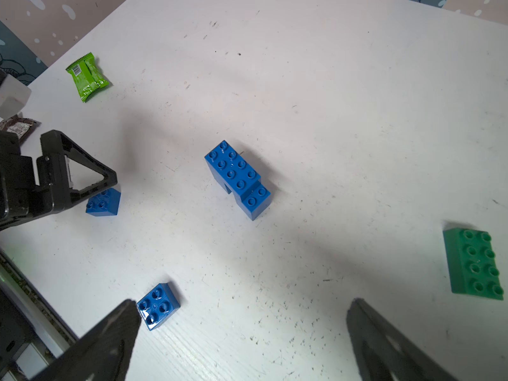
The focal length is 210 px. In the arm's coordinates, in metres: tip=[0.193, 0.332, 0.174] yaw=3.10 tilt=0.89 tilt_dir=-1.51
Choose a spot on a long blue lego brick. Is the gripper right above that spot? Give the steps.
Long blue lego brick: at (235, 175)
Spot straight below the gripper: (261, 298)
Offset right in the picture: about -0.023 m
Offset up in the picture: about 0.115 m
Picture right, in the arm's axes = (cos(yaw), sin(yaw)) = (cos(3.10), sin(3.10)) = (-0.999, 0.042)
Picture up, in the arm's axes = (-sin(yaw), cos(yaw)) = (-0.042, -0.999)
Move = offset right * picture right + offset up * picture up = -0.023 * (-0.999, 0.042) + 0.115 * (-0.042, -0.999) = (0.018, -0.116) m
Goal = tip + move = (0.193, 0.332) + (0.018, -0.116) = (0.211, 0.216) m
Length of the move = sqrt(0.018^2 + (-0.116)^2) = 0.117 m
Lined up (within 0.02 m)? 0.117 >= 0.02, so no
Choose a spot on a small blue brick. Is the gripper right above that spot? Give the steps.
Small blue brick: at (159, 304)
Spot straight below the gripper: (261, 298)
Offset right in the picture: about -0.110 m
Offset up in the picture: about -0.008 m
Picture right, in the arm's axes = (cos(yaw), sin(yaw)) = (cos(3.10), sin(3.10)) = (-0.999, 0.042)
Picture up, in the arm's axes = (-sin(yaw), cos(yaw)) = (-0.042, -0.999)
Move = offset right * picture right + offset up * picture up = -0.110 * (-0.999, 0.042) + (-0.008) * (-0.042, -0.999) = (0.110, 0.003) m
Goal = tip + move = (0.193, 0.332) + (0.110, 0.003) = (0.303, 0.335) m
Length of the move = sqrt(0.110^2 + 0.003^2) = 0.110 m
Lined up (within 0.02 m)? 0.110 >= 0.02, so no
